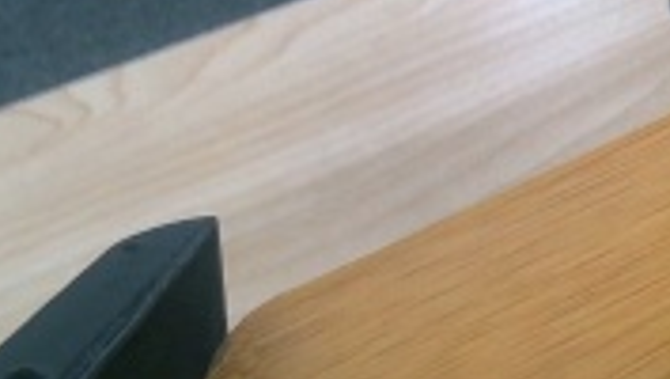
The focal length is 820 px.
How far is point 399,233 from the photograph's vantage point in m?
0.284

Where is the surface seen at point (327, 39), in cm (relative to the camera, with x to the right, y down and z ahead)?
(-0.2, -6.0, 33.7)

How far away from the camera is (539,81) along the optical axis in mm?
312

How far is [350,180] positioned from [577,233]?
21.1 centimetres

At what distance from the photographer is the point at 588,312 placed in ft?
0.285

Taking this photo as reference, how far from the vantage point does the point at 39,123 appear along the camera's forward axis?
1.094 feet

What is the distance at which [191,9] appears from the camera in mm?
1208

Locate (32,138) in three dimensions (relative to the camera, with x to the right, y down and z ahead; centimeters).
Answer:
(-11.1, -1.9, 32.9)

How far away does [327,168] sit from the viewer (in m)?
0.303

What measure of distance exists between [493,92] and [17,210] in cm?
17.8

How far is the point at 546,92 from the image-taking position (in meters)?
0.308

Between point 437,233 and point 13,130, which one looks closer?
point 437,233

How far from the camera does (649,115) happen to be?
0.971ft

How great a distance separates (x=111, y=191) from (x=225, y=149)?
4.3 cm

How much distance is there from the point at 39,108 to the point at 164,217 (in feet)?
0.250

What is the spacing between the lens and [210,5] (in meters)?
1.207

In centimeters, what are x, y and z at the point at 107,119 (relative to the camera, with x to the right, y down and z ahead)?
(-8.4, -2.6, 32.9)

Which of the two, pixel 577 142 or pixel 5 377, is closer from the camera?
pixel 5 377

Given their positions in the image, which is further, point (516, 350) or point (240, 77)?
point (240, 77)

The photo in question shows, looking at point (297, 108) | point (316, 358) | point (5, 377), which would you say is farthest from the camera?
point (297, 108)

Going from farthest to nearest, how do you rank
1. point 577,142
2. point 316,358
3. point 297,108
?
point 297,108 → point 577,142 → point 316,358

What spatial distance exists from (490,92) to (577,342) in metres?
0.235

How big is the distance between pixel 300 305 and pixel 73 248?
226 mm
